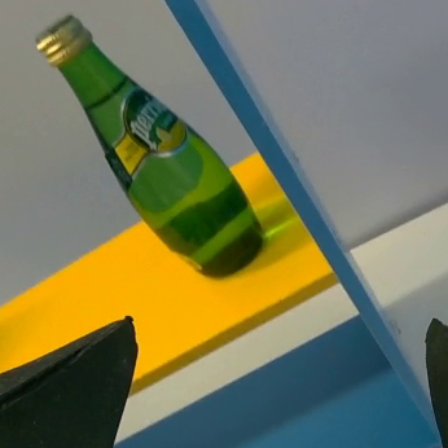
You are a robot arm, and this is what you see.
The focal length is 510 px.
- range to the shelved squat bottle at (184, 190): 32.3 centimetres
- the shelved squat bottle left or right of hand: left
